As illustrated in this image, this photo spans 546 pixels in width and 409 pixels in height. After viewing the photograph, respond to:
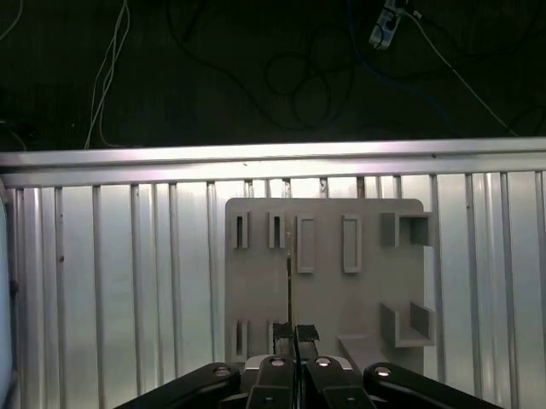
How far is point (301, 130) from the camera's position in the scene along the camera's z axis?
47.11 inches

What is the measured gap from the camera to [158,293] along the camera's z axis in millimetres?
352

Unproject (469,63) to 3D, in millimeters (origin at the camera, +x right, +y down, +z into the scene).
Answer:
(726, -536, 1225)

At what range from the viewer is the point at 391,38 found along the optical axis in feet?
3.93

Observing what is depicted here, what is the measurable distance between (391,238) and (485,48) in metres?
1.29

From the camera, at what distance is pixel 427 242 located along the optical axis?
31.8cm

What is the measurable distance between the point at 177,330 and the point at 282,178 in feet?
0.64

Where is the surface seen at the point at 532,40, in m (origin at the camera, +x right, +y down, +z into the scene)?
(0.964, -0.625, 1.236)

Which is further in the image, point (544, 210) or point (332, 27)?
point (332, 27)

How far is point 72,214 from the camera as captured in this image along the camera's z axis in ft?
1.15

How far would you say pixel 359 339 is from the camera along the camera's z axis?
1.115ft

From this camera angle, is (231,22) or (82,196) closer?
(82,196)

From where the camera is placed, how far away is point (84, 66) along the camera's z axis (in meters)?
1.19

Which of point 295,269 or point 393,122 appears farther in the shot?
point 393,122

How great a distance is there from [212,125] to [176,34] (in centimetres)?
35.3

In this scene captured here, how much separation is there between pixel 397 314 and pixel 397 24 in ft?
4.00

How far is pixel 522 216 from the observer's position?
0.37m

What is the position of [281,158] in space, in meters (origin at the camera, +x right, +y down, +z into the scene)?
(0.011, -0.055, 0.360)

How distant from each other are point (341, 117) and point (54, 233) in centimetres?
104.0

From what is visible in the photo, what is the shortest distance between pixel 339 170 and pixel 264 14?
42.19 inches

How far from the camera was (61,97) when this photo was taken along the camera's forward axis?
117.8 centimetres
